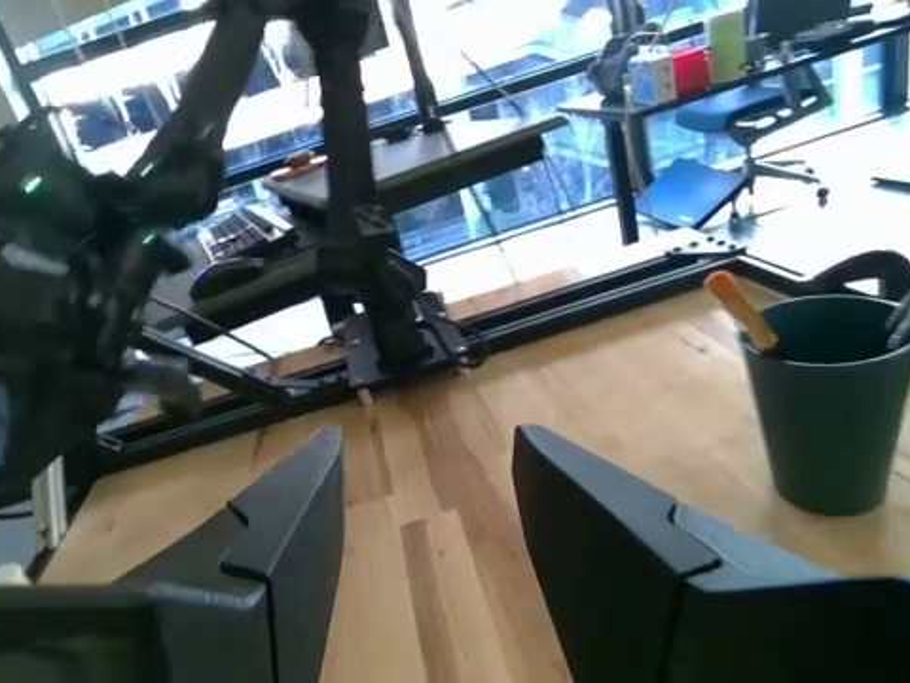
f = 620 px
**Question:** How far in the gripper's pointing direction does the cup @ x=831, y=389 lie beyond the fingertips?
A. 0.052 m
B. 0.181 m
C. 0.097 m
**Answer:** B. 0.181 m

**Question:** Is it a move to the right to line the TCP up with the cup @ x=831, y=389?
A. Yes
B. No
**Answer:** A. Yes

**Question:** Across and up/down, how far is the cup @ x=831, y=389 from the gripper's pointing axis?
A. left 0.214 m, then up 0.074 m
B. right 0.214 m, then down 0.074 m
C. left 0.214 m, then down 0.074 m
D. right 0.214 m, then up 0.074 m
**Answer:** B. right 0.214 m, then down 0.074 m

